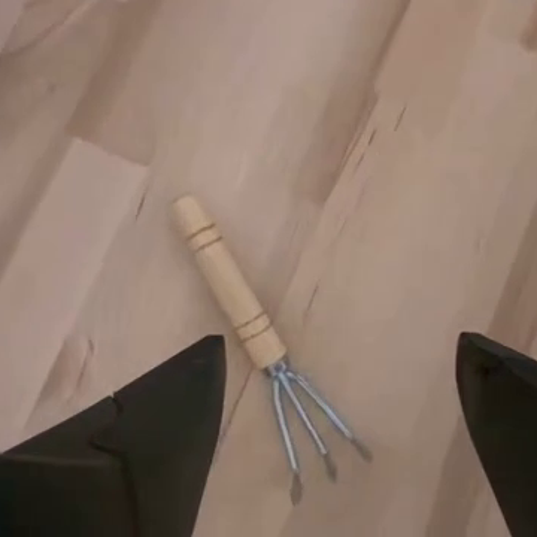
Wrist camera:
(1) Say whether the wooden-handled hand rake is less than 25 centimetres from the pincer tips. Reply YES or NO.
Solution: YES
